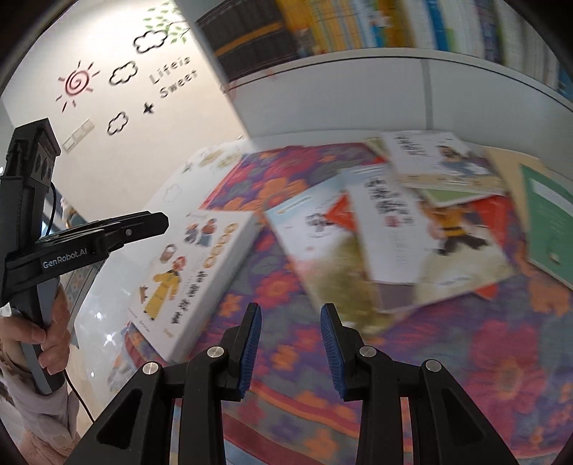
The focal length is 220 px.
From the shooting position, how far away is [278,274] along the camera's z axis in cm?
25.2

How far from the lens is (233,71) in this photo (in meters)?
0.41

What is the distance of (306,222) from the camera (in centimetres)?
28.2

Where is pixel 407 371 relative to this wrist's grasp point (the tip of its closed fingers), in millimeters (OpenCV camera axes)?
(44, 9, -63)

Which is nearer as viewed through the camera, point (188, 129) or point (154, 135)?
point (154, 135)

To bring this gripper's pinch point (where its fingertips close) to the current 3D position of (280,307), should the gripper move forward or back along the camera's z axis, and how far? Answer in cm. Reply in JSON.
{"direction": "forward", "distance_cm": 9.8}

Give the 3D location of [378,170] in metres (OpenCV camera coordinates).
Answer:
(0.129, -0.119, 0.284)

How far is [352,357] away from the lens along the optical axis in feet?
0.24

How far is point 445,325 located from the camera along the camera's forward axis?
0.15 meters

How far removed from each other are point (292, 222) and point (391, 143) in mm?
225

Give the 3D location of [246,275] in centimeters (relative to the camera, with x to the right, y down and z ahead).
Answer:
(-5.1, 2.7, 26.6)

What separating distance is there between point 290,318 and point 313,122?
455 mm

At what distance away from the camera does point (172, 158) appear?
135.6 centimetres

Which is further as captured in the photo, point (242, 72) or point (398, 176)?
point (242, 72)

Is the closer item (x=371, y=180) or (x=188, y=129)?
(x=371, y=180)

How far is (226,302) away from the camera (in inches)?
9.91

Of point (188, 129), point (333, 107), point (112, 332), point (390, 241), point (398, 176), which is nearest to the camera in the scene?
point (390, 241)

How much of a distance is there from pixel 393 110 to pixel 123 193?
1.53m

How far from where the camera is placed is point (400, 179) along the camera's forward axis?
0.800 ft

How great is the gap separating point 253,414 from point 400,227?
0.806 ft

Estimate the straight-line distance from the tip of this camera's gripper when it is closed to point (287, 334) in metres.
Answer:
0.09

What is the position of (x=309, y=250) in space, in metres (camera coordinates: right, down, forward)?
(0.025, -0.003, 0.256)

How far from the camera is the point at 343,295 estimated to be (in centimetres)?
21.0

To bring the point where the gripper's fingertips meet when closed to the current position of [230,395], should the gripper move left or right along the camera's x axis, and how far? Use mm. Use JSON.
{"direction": "left", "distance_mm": 22}

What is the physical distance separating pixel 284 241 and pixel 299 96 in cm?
37.1

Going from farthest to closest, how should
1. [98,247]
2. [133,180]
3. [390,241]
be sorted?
1. [133,180]
2. [390,241]
3. [98,247]

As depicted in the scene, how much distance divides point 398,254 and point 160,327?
290 millimetres
